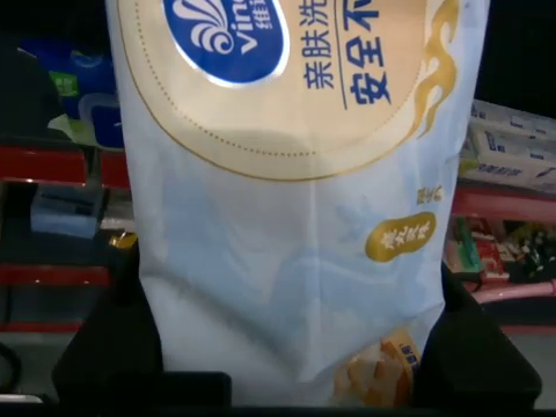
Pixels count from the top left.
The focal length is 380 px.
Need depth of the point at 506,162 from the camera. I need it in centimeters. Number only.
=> 47.0
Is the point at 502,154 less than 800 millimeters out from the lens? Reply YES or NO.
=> YES
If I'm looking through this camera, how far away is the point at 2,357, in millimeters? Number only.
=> 991
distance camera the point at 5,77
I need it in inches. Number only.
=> 14.4
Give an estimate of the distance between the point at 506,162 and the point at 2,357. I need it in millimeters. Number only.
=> 1235
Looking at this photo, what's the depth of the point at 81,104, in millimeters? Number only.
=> 300
